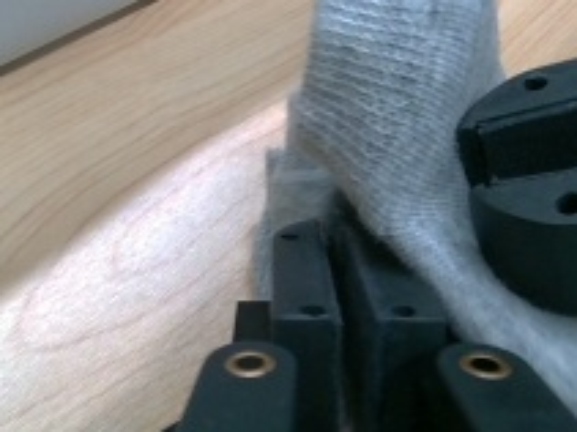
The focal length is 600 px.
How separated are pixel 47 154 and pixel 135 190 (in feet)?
0.065

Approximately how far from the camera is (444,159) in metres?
0.074

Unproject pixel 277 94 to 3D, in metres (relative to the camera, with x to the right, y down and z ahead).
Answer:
(-0.003, -0.030, 0.149)

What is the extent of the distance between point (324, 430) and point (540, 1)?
182 millimetres

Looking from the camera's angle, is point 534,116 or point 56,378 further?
point 56,378

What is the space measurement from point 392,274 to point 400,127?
18 millimetres

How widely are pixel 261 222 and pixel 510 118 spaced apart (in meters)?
0.060

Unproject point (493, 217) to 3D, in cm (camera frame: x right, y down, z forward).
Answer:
(2.3, 0.0, 6.9)

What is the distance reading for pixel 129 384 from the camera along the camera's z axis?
102 millimetres

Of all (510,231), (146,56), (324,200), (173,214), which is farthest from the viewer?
(146,56)

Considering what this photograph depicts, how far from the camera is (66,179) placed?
0.398ft

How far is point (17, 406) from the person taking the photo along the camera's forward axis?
0.312 feet

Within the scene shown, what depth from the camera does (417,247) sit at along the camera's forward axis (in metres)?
0.073

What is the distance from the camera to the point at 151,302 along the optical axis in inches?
4.36

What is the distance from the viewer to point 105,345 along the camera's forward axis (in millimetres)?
104

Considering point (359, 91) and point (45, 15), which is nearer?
point (359, 91)

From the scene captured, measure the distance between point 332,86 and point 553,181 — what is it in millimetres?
28

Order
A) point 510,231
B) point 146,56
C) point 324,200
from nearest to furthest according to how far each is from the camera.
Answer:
point 510,231
point 324,200
point 146,56

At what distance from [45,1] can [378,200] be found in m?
0.093

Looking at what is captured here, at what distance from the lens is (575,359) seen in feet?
0.227

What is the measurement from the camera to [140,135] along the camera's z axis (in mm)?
132

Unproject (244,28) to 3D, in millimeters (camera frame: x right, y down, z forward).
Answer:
(-12, -50, 160)
